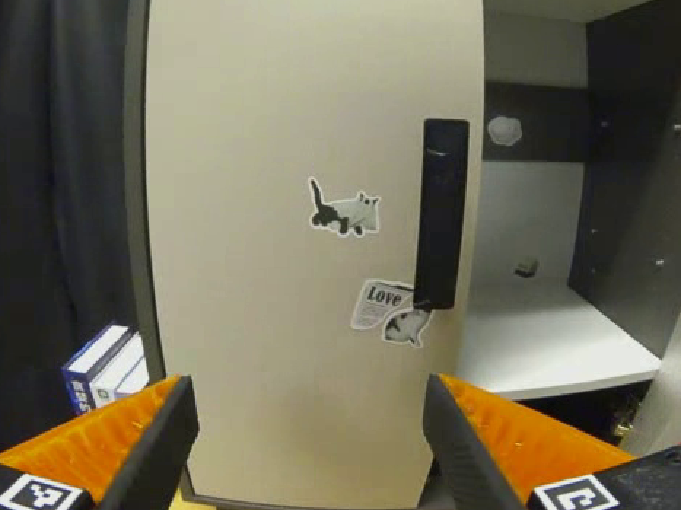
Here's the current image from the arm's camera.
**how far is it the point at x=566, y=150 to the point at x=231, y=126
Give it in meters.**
0.484 meters.

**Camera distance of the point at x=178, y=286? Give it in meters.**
0.360 meters.

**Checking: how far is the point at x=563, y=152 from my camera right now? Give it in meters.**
0.585 meters.

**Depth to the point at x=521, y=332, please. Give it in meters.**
0.526 meters.

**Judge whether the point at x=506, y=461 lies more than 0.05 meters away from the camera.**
Yes.

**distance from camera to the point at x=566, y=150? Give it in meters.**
0.584 meters.

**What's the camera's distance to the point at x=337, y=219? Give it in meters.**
0.333 meters.

